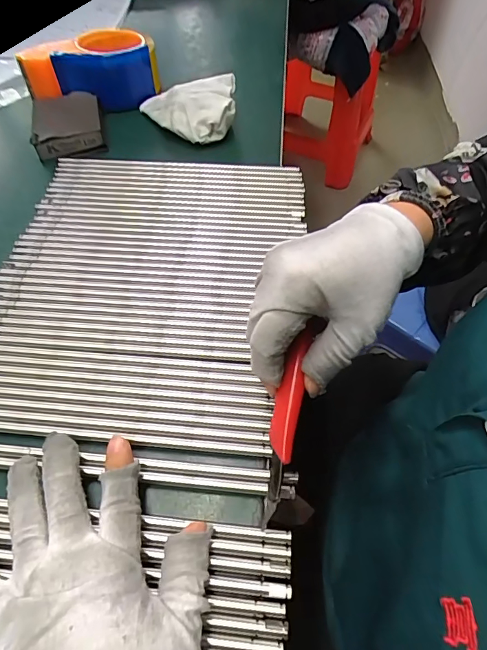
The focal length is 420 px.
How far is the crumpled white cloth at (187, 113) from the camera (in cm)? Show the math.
Edges: (139, 110), (235, 88)
Physical span ≈ 10.7 cm
Span in pixels = √((235 - 139)² + (110 - 88)²) = 98 px
Depth = focal length · physical span / span in pixels = 420 · 10.7 / 98 = 45.9 cm
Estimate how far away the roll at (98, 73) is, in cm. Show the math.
Edges: (25, 82), (156, 62)
Physical span ≈ 15.2 cm
Span in pixels = √((156 - 25)² + (82 - 62)²) = 133 px
Depth = focal length · physical span / span in pixels = 420 · 15.2 / 133 = 48.0 cm
